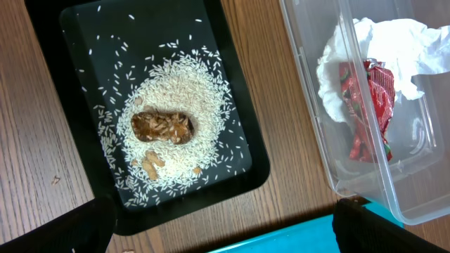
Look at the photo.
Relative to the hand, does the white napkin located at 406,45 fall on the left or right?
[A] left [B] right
[B] right
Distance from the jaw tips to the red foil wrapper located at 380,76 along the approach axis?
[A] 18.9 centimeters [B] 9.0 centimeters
[A] 18.9 centimeters
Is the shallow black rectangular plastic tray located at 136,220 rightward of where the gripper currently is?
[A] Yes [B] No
[B] No
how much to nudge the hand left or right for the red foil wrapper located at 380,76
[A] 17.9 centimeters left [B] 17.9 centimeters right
[B] 17.9 centimeters right
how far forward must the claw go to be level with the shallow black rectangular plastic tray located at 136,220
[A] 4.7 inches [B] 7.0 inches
[A] 4.7 inches
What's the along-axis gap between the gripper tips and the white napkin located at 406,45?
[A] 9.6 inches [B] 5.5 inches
[A] 9.6 inches
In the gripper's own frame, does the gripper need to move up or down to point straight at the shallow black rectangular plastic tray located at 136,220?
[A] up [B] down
[B] down
